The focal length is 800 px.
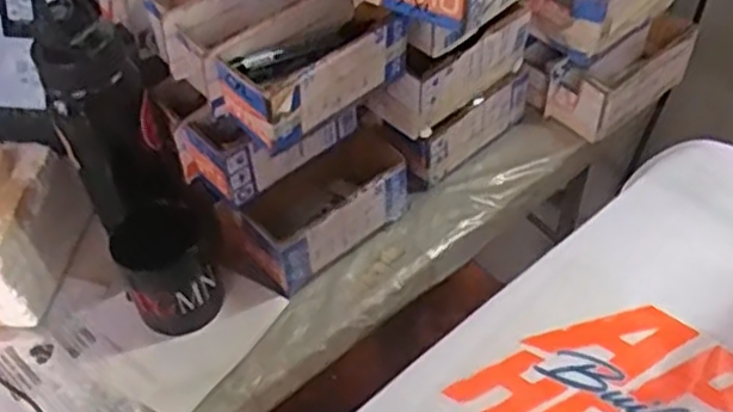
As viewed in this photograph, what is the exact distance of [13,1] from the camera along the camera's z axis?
0.703 m

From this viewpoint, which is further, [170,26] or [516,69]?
[516,69]

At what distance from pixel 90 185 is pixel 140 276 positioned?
12.2 centimetres

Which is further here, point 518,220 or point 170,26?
point 518,220

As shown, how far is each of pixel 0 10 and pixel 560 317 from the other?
548 millimetres

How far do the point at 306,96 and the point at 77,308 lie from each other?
33.1 centimetres

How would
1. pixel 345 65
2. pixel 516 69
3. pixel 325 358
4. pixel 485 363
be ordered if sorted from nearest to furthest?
1. pixel 485 363
2. pixel 345 65
3. pixel 325 358
4. pixel 516 69

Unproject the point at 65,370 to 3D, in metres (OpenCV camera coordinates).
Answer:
(-0.267, 0.146, 0.705)

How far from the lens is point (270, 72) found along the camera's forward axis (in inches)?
26.60

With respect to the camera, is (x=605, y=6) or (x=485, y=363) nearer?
(x=485, y=363)

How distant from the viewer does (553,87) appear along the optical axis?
85.1 centimetres

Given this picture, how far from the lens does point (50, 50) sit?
0.611 metres

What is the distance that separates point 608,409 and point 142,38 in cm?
50.2

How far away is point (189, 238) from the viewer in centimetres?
68.5

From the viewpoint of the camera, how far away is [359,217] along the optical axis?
0.753m

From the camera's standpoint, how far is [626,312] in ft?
1.871

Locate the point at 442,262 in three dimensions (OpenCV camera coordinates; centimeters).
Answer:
(7.5, 5.5, 78.7)

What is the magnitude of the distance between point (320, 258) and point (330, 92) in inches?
6.77

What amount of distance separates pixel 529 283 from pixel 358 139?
275 mm

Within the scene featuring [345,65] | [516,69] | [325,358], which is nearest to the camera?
[345,65]

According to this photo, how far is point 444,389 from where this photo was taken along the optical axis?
0.538 m

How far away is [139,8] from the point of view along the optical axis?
2.287ft

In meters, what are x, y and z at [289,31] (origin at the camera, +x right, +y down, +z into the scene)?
(-0.065, -0.146, 0.669)
